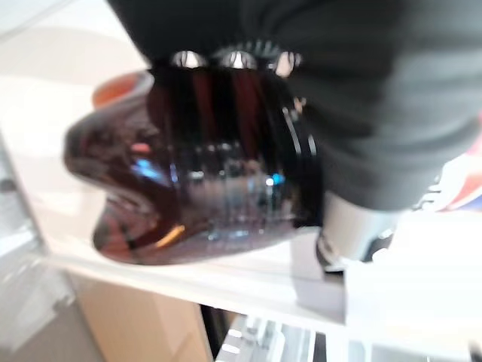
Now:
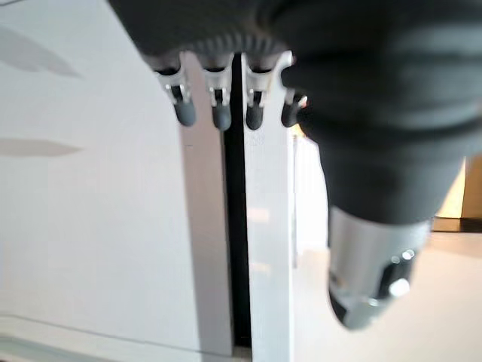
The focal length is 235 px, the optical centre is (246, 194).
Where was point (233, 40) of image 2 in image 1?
on the gripper
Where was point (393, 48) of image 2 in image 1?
on the gripper
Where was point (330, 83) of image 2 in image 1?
on the gripper
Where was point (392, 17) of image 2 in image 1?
on the gripper
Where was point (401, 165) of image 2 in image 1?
on the gripper
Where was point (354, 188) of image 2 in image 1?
on the gripper
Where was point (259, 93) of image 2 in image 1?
moved
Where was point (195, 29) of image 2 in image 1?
on the gripper
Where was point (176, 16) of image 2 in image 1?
on the gripper
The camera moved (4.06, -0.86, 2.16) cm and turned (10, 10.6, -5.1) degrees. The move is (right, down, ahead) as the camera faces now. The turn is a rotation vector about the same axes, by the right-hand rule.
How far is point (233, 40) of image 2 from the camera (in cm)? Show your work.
Same point in image 1: it moves with the camera, so can't triangulate
Depth by eye: about 6.5 cm
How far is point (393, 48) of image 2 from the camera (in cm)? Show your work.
Same point in image 1: it moves with the camera, so can't triangulate
Depth by eye: about 4.2 cm
